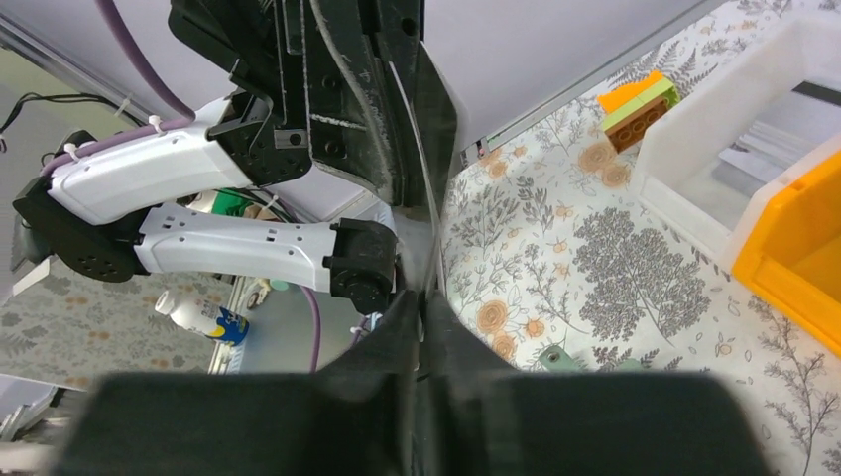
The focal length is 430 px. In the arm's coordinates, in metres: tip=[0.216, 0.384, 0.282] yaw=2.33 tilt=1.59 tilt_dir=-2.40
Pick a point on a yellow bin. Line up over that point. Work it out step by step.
Yellow bin: at (801, 215)
Where the gripper would land: (658, 461)
Gap right in the picture ~ 0.149 m
Gap up in the picture ~ 0.115 m
Picture right, in the arm's axes = (cos(yaw), sin(yaw)) = (cos(2.33), sin(2.33)) = (-0.688, 0.725)
Picture up, in the arm's axes = (-sin(yaw), cos(yaw)) = (-0.725, -0.688)
Move = gap right * picture right + gap up * picture up = 0.149 * (-0.688, 0.725) + 0.115 * (-0.725, -0.688) = (-0.186, 0.029) m
New position = tip + move = (0.216, 0.384) + (-0.186, 0.029) = (0.030, 0.413) m
Distance to move = sqrt((-0.186)**2 + 0.029**2) = 0.188 m
Lined up before the move (within 0.02 m)? 0.188 >= 0.02, so no
